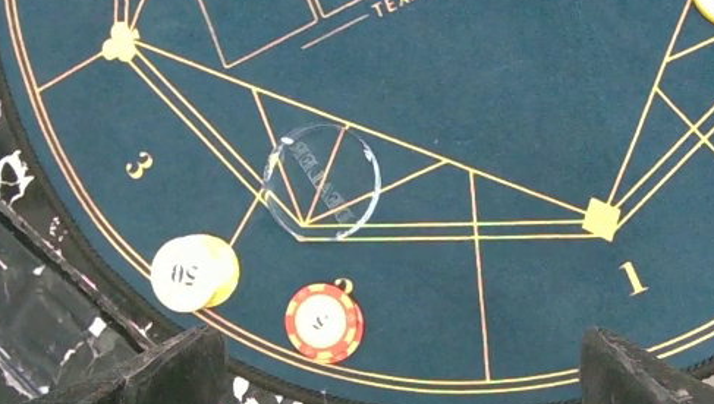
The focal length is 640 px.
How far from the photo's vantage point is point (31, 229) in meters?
0.415

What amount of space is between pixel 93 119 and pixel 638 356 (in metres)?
0.362

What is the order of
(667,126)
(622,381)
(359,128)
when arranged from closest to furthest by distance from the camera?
(622,381), (667,126), (359,128)

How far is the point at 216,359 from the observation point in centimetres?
14.8

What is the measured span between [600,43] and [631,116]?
0.040 m

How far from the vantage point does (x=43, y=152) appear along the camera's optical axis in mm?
410

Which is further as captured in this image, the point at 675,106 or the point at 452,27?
the point at 452,27

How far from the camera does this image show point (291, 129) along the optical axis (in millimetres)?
361

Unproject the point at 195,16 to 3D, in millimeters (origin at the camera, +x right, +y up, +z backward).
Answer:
(-90, 105, -387)

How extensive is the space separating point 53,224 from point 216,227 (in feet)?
0.363

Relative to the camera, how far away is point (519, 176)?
0.320 m

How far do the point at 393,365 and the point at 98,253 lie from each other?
188 millimetres

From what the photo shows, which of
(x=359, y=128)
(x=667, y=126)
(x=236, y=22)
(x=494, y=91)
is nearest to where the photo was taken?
(x=667, y=126)

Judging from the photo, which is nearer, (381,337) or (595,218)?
(595,218)

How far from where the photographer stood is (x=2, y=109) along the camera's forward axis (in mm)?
425

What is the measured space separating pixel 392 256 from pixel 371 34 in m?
0.120

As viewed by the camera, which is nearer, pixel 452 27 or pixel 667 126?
pixel 667 126

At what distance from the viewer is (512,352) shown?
312 mm

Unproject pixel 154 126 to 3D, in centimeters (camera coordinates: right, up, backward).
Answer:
(-11.5, 4.2, -38.7)

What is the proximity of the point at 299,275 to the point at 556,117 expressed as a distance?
6.27 inches

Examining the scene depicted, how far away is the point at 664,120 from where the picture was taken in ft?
0.986

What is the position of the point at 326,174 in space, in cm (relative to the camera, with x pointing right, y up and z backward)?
(-1.5, 1.4, -35.1)

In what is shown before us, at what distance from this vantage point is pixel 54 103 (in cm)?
41.0
